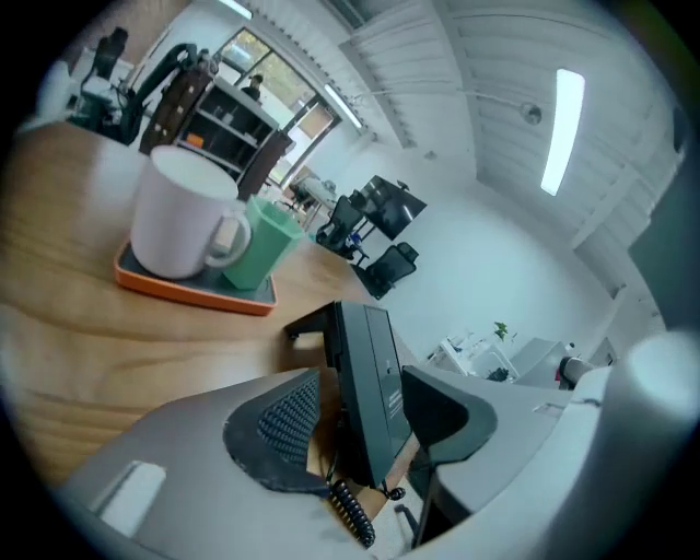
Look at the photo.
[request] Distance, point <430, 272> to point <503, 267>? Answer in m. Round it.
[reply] 0.9
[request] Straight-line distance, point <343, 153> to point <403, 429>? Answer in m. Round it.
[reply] 4.4
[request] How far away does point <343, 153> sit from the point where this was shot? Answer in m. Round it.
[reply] 3.3
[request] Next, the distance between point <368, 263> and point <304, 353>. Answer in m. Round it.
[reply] 2.3
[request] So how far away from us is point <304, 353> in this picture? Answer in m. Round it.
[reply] 0.2
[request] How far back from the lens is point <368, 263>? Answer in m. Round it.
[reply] 2.4
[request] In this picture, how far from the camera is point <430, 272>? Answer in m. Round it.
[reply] 1.9
